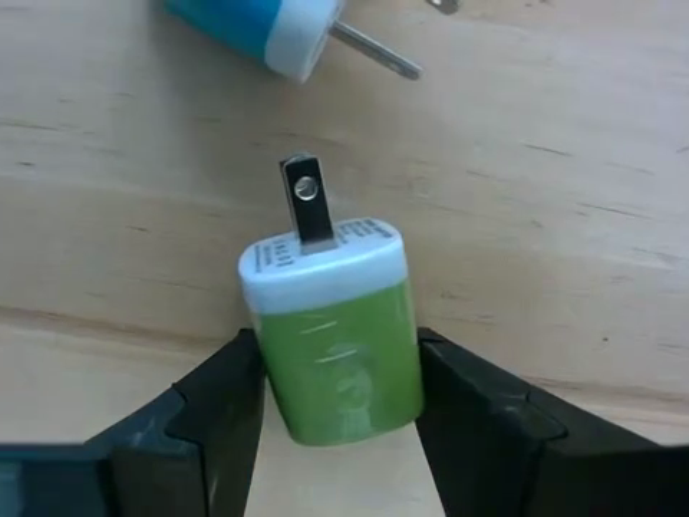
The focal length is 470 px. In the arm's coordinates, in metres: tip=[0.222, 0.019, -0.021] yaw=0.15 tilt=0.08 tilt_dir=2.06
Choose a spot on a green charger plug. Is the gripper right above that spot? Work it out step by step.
Green charger plug: at (336, 345)
Where the gripper would land: (337, 344)
Error right in the picture ≈ -0.002 m
Error up in the picture ≈ 0.013 m
Picture right, in the arm's axes = (cos(yaw), sin(yaw)) = (cos(0.15), sin(0.15)) = (0.989, 0.149)
Picture up, in the arm's axes = (-sin(yaw), cos(yaw)) = (-0.149, 0.989)
Move = error right × picture right + error up × picture up = -0.002 × (0.989, 0.149) + 0.013 × (-0.149, 0.989) = (-0.004, 0.013) m
New position = tip + move = (0.222, 0.019) + (-0.004, 0.013) = (0.218, 0.032) m
Length of the move = √((-0.004)² + 0.013²) = 0.014 m
Lined up (within 0.02 m)? 0.014 < 0.02, so yes
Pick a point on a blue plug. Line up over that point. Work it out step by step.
Blue plug: at (260, 29)
Where the gripper would land: (337, 344)
Error right in the picture ≈ -0.013 m
Error up in the picture ≈ 0.063 m
Picture right, in the arm's axes = (cos(yaw), sin(yaw)) = (cos(0.15), sin(0.15)) = (0.989, 0.149)
Picture up, in the arm's axes = (-sin(yaw), cos(yaw)) = (-0.149, 0.989)
Move = error right × picture right + error up × picture up = -0.013 × (0.989, 0.149) + 0.063 × (-0.149, 0.989) = (-0.022, 0.060) m
New position = tip + move = (0.222, 0.019) + (-0.022, 0.060) = (0.200, 0.079) m
Length of the move = √((-0.022)² + 0.060²) = 0.064 m
Lined up before moving (within 0.02 m)? 0.064 ≥ 0.02, so no
